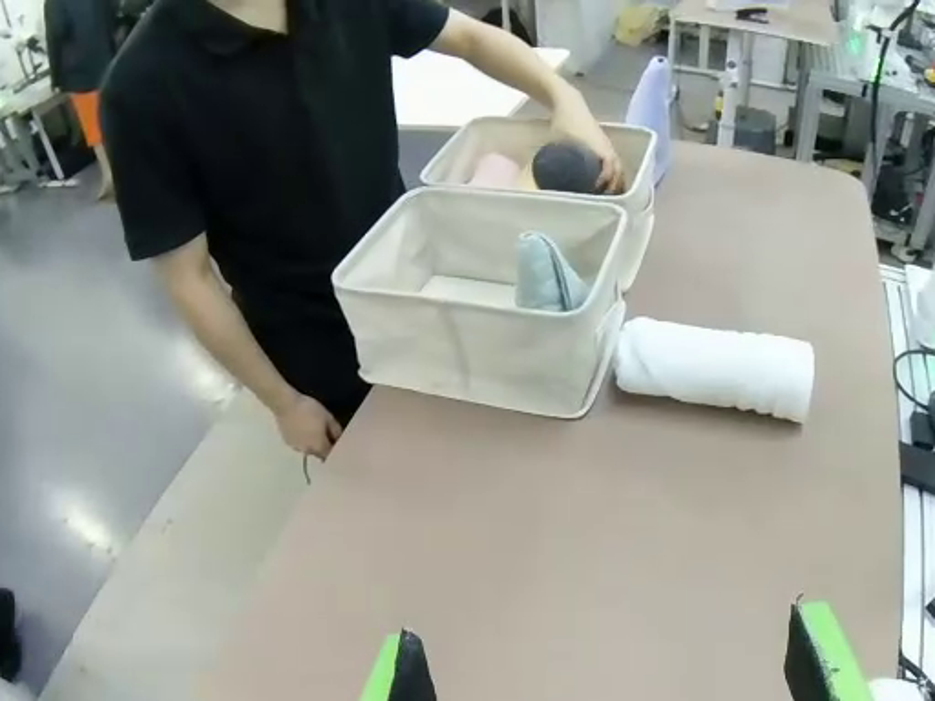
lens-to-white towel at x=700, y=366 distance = 0.658 m
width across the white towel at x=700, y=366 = 0.079 m
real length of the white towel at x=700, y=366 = 0.206 m
